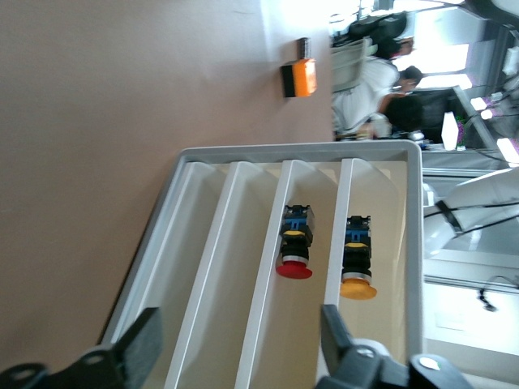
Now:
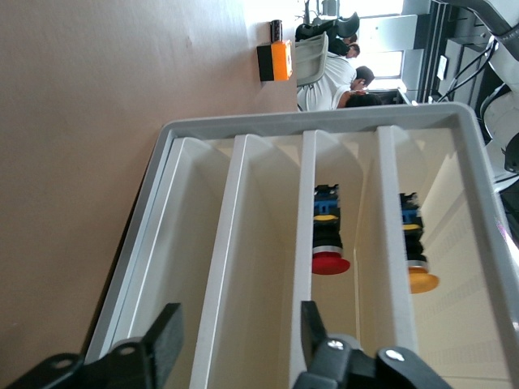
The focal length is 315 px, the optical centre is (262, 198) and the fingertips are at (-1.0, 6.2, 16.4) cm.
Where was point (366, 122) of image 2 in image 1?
[334, 155]
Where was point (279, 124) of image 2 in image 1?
[265, 154]
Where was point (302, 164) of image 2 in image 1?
[277, 189]
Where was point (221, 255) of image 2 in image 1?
[207, 262]
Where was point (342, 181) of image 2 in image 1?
[321, 200]
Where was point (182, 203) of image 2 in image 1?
[192, 213]
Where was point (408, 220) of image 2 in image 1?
[358, 238]
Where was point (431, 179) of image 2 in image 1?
[402, 201]
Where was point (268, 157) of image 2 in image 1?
[260, 179]
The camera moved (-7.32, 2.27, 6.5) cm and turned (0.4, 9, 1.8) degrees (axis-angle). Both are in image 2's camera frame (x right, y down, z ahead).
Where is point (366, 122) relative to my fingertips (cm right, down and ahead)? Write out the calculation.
Match in image 1: (334, 155)
Lens distortion: small
With the camera's turn undone = (334, 155) rotated by (-0.4, -9, -1.8) degrees = (282, 157)
Shift in x = 282 - 366 = -84 px
Pixels from centre = 282 - 262 = 20 px
Depth = (focal length × move right - pixels from centre × move ahead) / shift = (315 × (-7.32) - 20 × 6.5) / (-84) = (-2305.8 - 130) / (-84) = -2435.8 / (-84) = 29.0 cm
Right of the camera = (x - centre x) × depth / focal length = (366 - 262) × 29.0 / 315 = 9.6 cm
Down from the camera = (y - centre y) × depth / focal length = (122 - 198) × 29.0 / 315 = -7.0 cm
From the fingertips = (right, down, depth) - fingertips = (9.6, -7.0, 29.0) - (-1.0, 6.2, 16.4) = (10.6, -13.2, 12.6) cm
Would the fingertips close on that exact spot? no
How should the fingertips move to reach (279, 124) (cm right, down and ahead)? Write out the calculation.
Match in image 1: (265, 154)
Lens distortion: small
With the camera's turn undone = (265, 154) rotated by (-0.4, -9, -1.8) degrees = (214, 156)
Shift in x = 214 - 279 = -65 px
Pixels from centre = 214 - 262 = -48 px
Depth = (focal length × move right - pixels from centre × move ahead) / shift = (315 × (-7.32) - (-48) × 6.5) / (-65) = (-2305.8 - (-312)) / (-65) = -1993.8 / (-65) = 30.7 cm
Right of the camera = (x - centre x) × depth / focal length = (279 - 262) × 30.7 / 315 = 1.7 cm
Down from the camera = (y - centre y) × depth / focal length = (124 - 198) × 30.7 / 315 = -7.2 cm
From the fingertips = (right, down, depth) - fingertips = (1.7, -7.2, 30.7) - (-1.0, 6.2, 16.4) = (2.7, -13.4, 14.3) cm
Would the fingertips close on that exact spot? no
